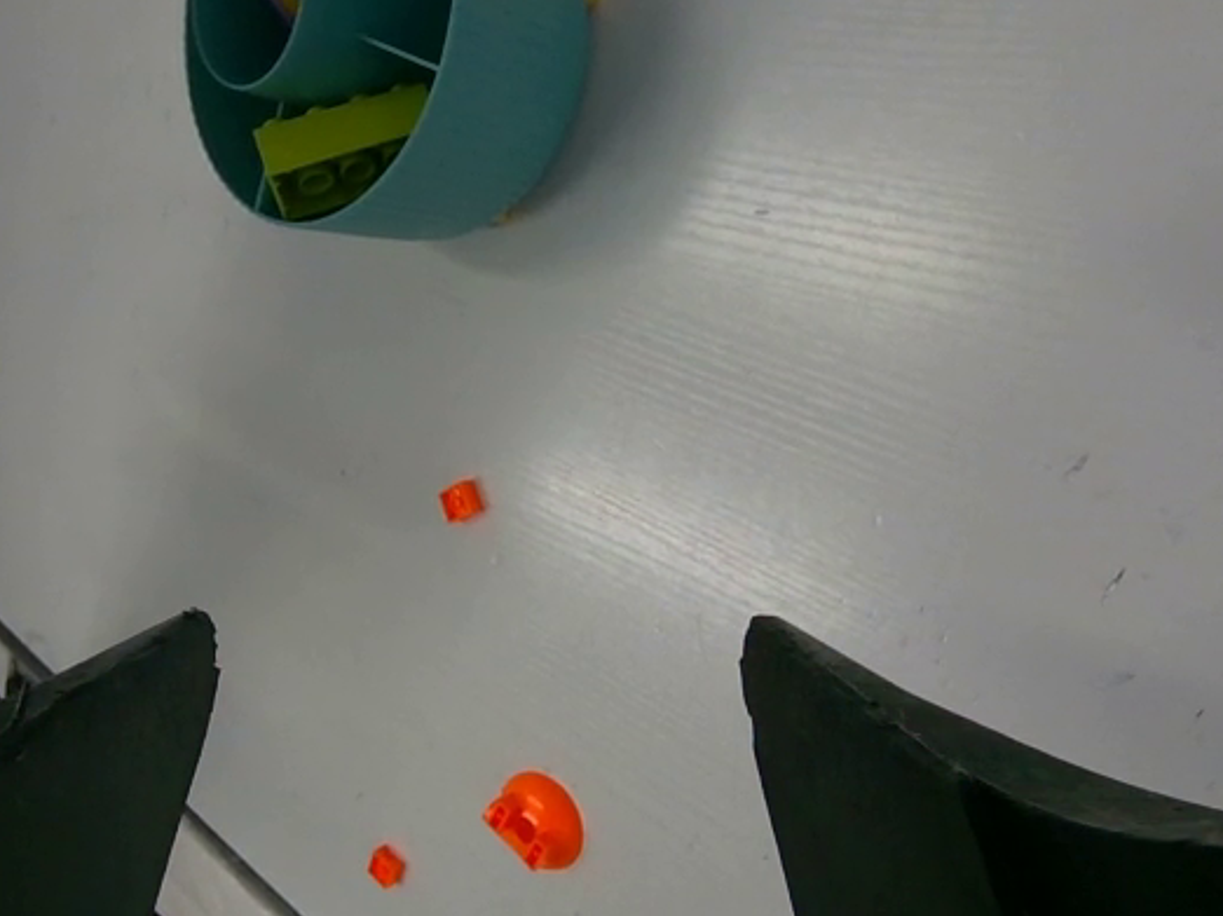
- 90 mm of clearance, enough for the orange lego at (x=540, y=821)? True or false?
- true
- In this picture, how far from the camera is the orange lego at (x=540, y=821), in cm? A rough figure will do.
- Measured from the camera, the orange lego at (x=540, y=821) is 42 cm away.
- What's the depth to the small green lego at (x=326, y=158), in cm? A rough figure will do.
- The small green lego at (x=326, y=158) is at a depth of 33 cm.
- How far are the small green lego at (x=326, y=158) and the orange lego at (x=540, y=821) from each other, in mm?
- Straight-line distance, the small green lego at (x=326, y=158) to the orange lego at (x=540, y=821): 293 mm.
